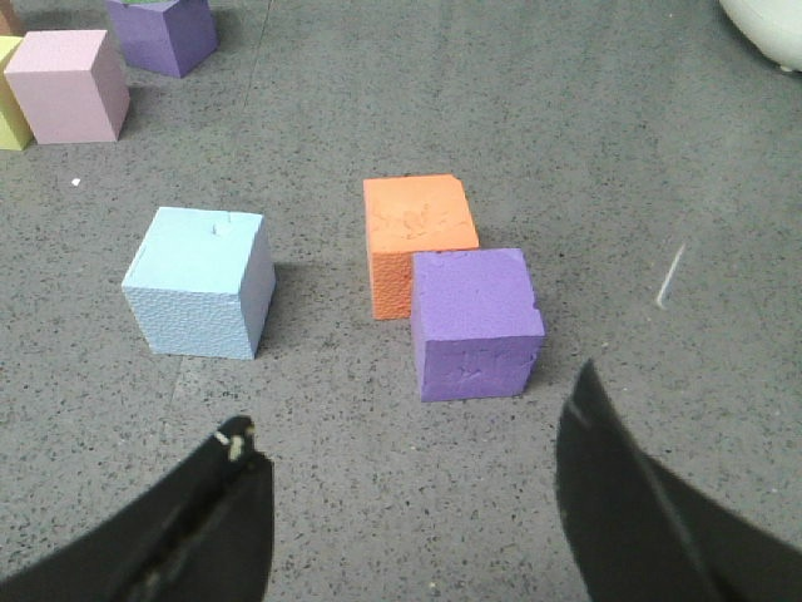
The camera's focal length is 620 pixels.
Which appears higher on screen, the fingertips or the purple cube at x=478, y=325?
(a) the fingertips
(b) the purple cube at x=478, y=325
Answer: b
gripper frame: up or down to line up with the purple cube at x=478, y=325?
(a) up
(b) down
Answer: b
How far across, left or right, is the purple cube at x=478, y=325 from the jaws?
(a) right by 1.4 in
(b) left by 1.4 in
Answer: a
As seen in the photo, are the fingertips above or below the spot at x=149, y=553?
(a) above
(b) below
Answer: a
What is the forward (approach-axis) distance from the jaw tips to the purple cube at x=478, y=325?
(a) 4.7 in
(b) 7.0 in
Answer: b
